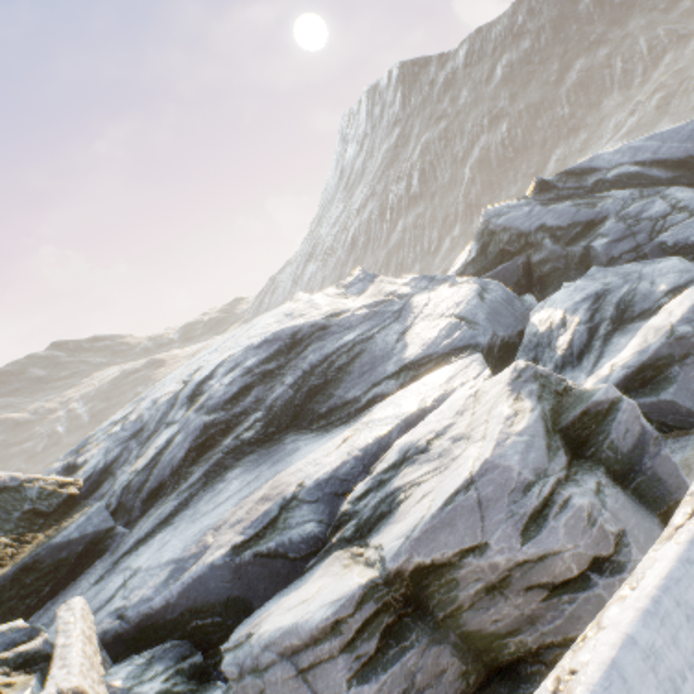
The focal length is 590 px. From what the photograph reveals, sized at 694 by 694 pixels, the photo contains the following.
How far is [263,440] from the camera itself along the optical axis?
16664mm

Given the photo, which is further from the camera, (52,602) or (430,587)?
(52,602)

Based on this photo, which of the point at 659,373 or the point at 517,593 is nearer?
the point at 517,593

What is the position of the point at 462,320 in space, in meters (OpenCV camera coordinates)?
(3.46, -0.79, 16.92)

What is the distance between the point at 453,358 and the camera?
15520mm

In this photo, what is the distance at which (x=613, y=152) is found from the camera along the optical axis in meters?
23.7

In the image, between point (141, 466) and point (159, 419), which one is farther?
point (159, 419)

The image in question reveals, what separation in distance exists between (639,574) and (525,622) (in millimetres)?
3951

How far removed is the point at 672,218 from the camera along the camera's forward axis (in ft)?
62.1

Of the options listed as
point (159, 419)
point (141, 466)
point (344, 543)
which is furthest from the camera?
point (159, 419)

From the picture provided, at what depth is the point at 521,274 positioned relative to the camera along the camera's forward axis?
2280cm

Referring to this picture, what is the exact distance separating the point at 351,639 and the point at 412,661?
827mm

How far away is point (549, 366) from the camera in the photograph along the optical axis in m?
15.4

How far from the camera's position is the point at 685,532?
4120 millimetres

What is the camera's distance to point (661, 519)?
870 cm

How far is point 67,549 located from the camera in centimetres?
1530

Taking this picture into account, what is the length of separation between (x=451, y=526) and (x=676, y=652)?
4131mm

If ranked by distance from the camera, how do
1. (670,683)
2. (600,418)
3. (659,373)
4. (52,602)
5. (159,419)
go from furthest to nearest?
(159,419), (52,602), (659,373), (600,418), (670,683)

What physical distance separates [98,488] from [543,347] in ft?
44.8

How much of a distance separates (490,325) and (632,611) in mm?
13008

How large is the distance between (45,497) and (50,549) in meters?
3.07

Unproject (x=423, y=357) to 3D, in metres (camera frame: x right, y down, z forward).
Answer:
(2.20, 0.26, 16.09)

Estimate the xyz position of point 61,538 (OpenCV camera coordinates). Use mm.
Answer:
(-6602, 4515, 15357)
